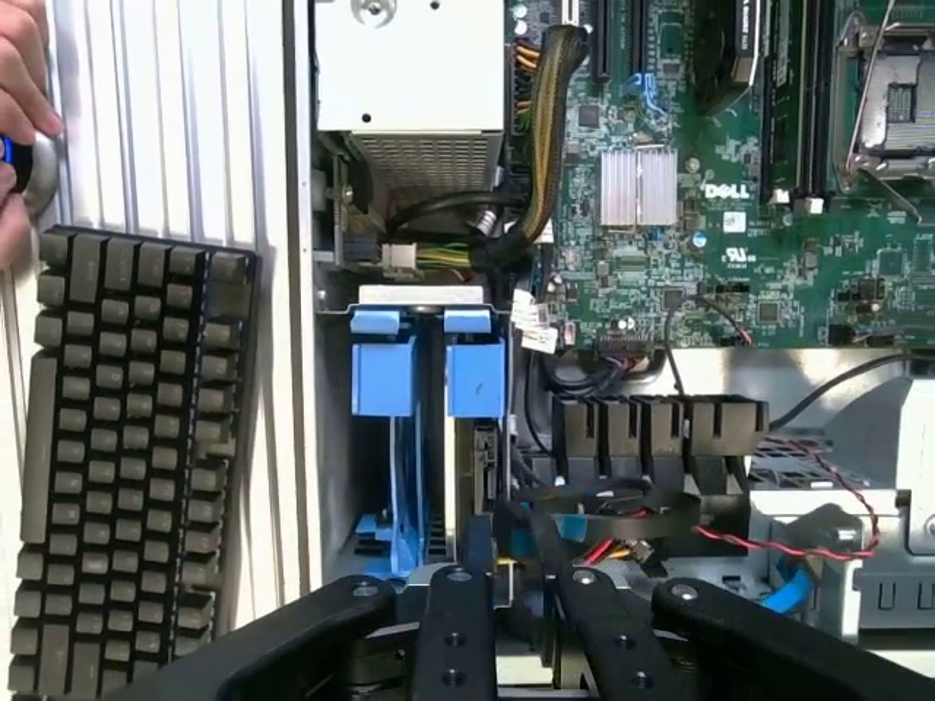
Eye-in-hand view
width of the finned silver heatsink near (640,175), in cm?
4.3 cm
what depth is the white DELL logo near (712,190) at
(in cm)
33.8 cm
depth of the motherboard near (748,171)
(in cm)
33.7 cm
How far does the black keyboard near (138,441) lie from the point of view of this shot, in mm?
336 mm
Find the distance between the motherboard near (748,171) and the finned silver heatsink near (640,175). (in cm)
6.8 cm
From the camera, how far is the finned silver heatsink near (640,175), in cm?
32.9 cm
